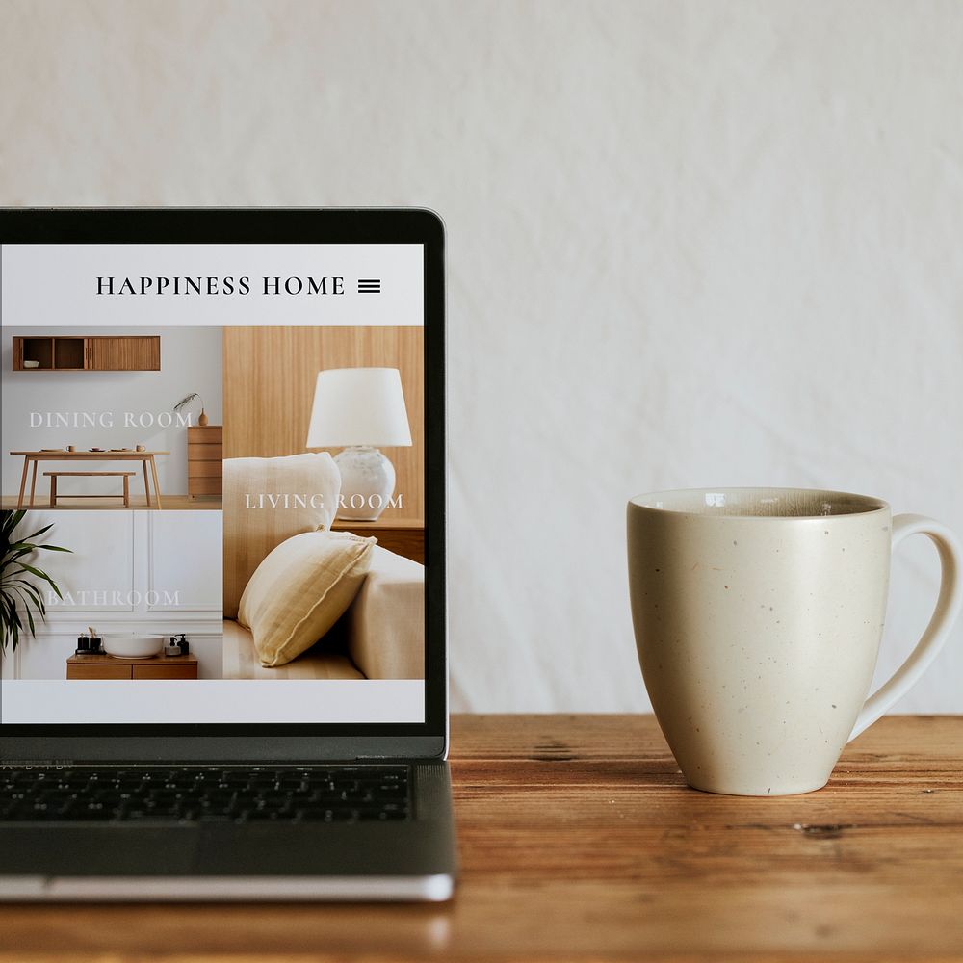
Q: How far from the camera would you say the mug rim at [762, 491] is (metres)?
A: 0.558 metres
